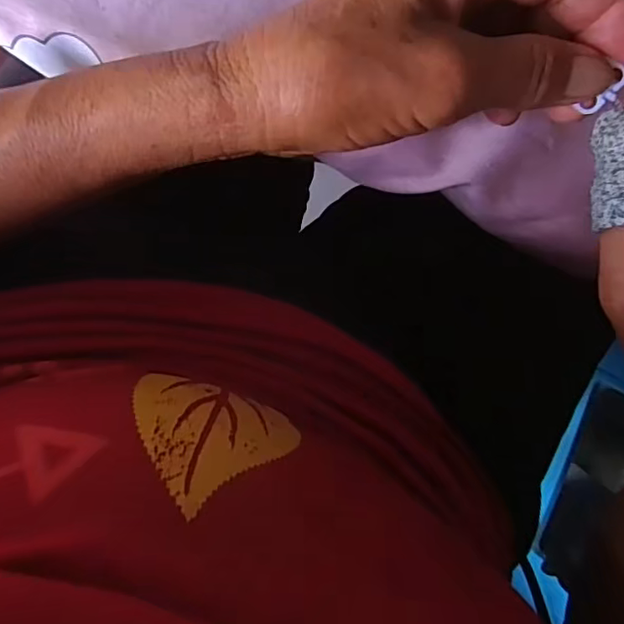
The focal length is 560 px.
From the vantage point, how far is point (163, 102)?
0.517 ft

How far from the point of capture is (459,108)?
0.521 feet

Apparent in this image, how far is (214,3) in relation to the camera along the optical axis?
8.72 inches

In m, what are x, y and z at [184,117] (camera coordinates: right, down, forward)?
(-0.039, -0.060, 0.160)

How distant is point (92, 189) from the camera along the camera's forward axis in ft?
0.620

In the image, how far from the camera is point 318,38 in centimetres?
14.6

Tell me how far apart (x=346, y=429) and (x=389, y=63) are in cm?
12.4

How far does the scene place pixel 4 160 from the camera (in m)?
0.170

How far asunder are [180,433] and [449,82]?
12.0 cm

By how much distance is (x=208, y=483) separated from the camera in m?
0.142

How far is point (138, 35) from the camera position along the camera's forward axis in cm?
22.1

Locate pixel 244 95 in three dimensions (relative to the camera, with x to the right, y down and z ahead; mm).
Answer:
(-20, -65, 155)

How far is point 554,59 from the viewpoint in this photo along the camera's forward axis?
0.167 metres

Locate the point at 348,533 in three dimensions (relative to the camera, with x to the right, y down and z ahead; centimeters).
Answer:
(0.9, 5.9, 16.5)
